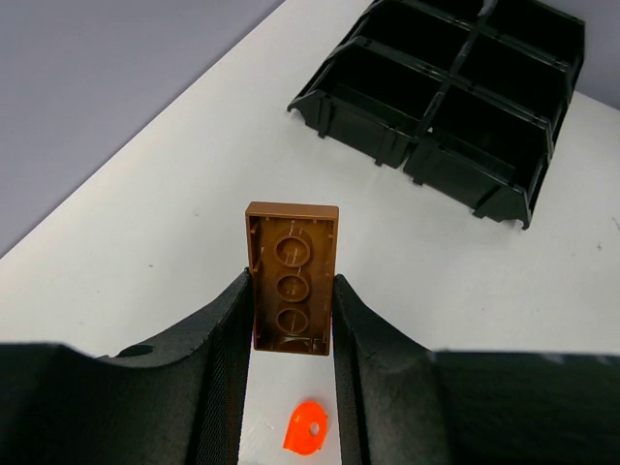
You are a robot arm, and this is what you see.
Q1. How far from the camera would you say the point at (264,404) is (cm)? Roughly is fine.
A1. 39 centimetres

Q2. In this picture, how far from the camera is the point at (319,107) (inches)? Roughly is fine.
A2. 19 inches

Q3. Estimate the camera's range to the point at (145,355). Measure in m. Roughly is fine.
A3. 0.07 metres

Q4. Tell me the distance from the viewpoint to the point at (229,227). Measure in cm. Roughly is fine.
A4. 47 centimetres

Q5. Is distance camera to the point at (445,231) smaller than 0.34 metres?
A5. no

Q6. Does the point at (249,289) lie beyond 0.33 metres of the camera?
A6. no

